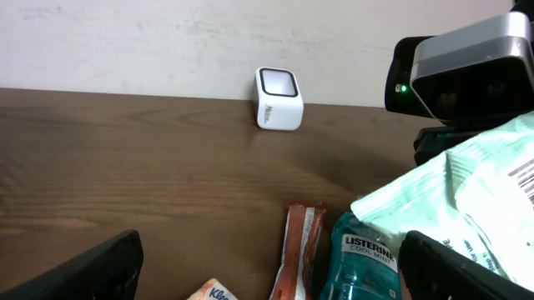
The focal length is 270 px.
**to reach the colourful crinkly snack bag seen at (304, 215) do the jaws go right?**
yes

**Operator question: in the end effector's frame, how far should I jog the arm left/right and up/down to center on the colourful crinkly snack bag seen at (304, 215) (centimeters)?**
4.2 centimeters to the right / 13.4 centimeters down

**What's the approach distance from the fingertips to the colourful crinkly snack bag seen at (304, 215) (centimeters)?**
17.9 centimeters

